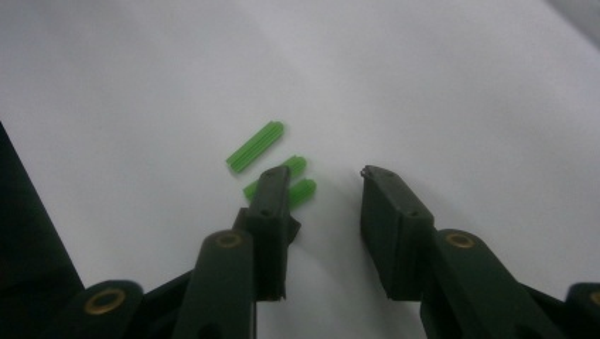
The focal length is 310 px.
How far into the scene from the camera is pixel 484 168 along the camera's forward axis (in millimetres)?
111

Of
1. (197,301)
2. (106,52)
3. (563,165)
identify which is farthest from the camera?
(106,52)

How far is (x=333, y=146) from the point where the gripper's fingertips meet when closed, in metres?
0.02

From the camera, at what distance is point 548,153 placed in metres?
0.11

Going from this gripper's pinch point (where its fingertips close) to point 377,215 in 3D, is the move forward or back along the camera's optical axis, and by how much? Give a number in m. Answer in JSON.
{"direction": "back", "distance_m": 0.032}

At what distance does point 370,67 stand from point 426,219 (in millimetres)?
79

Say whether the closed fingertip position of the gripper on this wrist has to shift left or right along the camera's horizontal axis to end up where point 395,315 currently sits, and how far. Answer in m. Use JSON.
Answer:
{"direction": "right", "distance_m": 0.024}

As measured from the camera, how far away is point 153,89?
0.13 metres

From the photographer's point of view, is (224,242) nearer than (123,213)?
Yes

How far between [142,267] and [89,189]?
0.131 feet

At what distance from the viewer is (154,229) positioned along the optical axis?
0.12 meters

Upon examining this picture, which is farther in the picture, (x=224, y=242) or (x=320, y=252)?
(x=320, y=252)

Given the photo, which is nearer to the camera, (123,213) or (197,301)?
(197,301)

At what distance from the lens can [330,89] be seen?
0.405 feet

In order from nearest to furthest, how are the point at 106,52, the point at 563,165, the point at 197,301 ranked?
the point at 197,301
the point at 563,165
the point at 106,52

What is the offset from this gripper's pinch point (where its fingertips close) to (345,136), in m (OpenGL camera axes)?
(0.009, 0.019, -0.006)

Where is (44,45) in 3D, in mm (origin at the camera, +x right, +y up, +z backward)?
(-118, 58, -142)

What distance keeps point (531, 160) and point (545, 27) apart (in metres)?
0.06

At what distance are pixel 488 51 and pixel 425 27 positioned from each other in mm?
26

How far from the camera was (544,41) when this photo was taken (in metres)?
0.12

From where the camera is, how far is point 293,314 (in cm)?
10.8

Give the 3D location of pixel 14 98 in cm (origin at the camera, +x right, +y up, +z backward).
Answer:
(-12.9, 3.2, -13.8)

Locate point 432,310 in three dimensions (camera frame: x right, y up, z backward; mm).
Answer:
(26, -28, -61)

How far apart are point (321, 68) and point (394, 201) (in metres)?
0.07

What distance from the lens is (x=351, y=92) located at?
4.81 inches

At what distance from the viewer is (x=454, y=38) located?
0.403 feet

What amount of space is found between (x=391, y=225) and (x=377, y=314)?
5.2 centimetres
